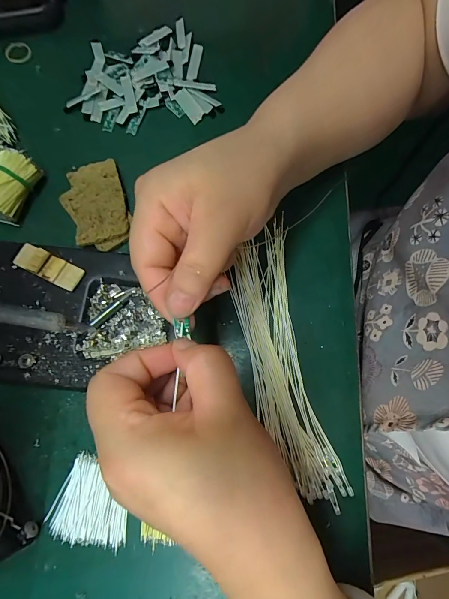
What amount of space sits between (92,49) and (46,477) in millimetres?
359

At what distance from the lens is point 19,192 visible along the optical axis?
27.0cm

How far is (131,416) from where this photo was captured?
4.97 inches

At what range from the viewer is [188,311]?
168mm

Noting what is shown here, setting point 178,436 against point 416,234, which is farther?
point 416,234

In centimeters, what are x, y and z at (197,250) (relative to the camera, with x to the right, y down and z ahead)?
(-1.2, -2.2, 16.0)

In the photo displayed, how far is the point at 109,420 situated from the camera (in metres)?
0.125

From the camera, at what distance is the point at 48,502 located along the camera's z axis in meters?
0.206

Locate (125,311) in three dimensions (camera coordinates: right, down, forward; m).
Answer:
(-0.070, 0.011, 0.239)

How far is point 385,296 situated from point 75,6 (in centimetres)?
38.9

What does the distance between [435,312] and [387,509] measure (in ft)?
0.862

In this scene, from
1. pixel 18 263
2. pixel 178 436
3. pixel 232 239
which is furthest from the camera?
pixel 18 263

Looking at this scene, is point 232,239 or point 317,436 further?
point 317,436

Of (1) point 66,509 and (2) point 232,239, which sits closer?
(2) point 232,239

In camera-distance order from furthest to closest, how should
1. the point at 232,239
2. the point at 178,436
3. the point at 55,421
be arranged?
the point at 55,421 > the point at 232,239 > the point at 178,436

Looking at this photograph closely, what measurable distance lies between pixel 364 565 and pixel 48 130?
41.1 centimetres

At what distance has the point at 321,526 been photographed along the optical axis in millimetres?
181

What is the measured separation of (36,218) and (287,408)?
0.813 ft

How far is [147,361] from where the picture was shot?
0.509 ft

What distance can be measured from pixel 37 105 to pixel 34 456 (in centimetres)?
29.1

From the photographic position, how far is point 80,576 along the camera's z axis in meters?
0.189

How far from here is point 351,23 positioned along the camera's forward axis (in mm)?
250

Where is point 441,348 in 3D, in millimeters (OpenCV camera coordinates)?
(132, 31, 180)
